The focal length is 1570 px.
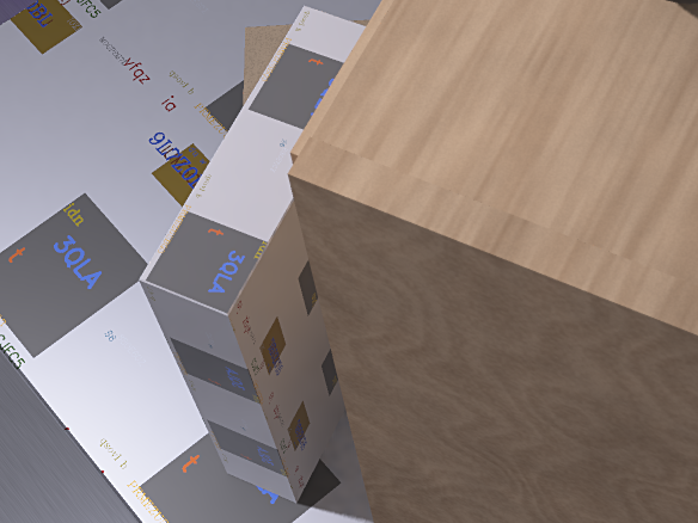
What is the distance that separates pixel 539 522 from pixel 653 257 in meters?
0.244

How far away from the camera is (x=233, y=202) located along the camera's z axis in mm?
832

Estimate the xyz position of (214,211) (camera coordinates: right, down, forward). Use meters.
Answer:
(-0.071, -0.026, 0.831)

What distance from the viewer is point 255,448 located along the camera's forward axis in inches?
38.60

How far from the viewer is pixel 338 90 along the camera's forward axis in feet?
1.813

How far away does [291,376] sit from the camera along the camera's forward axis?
93.5 centimetres

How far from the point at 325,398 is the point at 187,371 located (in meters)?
0.137

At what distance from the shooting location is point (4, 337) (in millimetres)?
1128

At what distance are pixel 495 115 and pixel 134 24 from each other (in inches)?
29.76

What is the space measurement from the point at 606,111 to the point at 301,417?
1.596 ft

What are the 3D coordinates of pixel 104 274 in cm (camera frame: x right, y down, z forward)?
(-17.7, 0.9, 114.5)

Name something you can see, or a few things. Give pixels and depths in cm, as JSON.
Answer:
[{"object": "box", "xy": [256, 277], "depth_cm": 81.9}]

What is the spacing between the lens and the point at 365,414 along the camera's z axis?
0.710m

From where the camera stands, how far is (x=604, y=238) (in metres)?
0.515

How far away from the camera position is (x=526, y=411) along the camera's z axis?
24.22 inches
